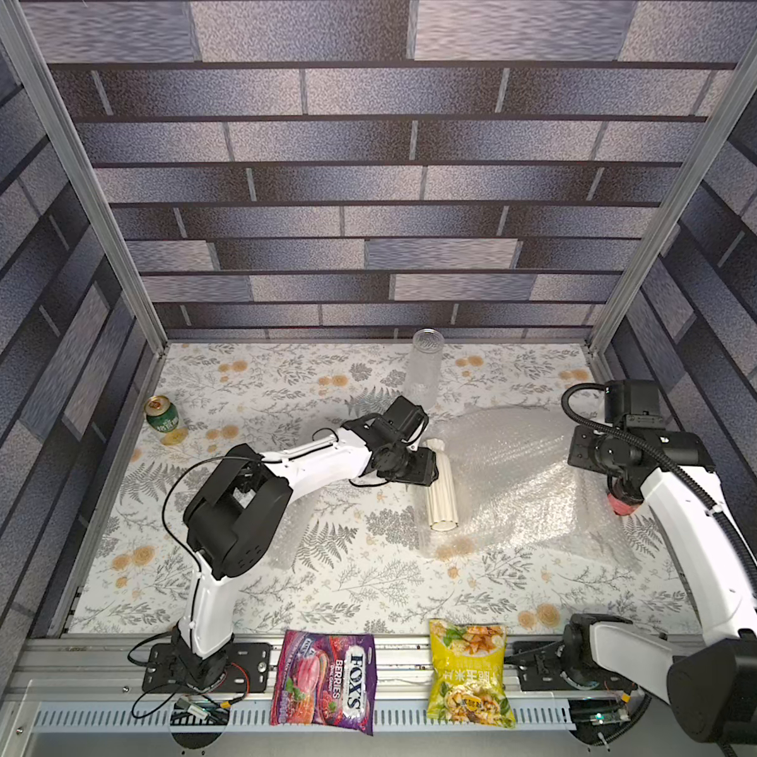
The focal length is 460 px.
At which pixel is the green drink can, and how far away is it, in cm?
(162, 414), 95.3 cm
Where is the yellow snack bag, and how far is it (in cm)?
(469, 686), 70.0 cm
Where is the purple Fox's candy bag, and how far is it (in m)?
(330, 678), 0.728 m
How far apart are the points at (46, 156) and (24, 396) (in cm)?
43.7
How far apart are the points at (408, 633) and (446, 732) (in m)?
0.146
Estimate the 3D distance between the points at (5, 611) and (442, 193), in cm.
109.4
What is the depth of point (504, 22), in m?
0.745
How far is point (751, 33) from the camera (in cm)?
74.5
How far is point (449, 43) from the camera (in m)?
0.768
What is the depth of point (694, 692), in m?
0.423
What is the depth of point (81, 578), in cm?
88.3
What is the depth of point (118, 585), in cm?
84.5
